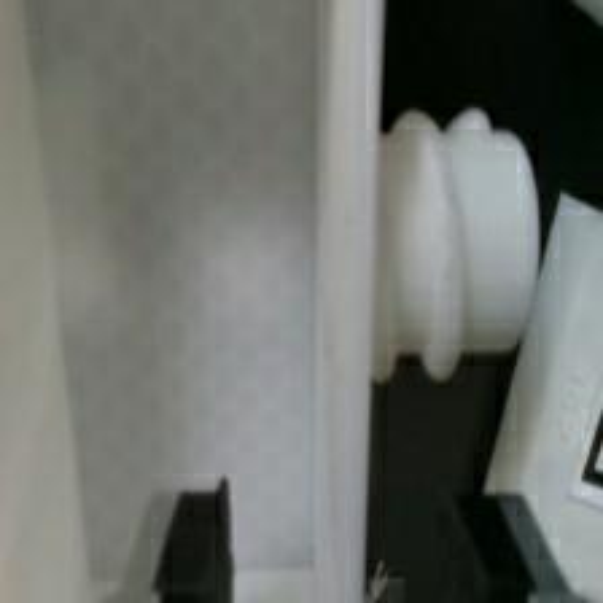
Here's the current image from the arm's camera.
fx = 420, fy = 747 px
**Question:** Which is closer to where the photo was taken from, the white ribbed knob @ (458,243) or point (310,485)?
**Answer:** the white ribbed knob @ (458,243)

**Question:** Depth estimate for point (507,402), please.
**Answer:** about 4 in

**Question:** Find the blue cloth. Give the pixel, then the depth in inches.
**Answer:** not found

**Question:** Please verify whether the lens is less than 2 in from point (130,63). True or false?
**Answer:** false

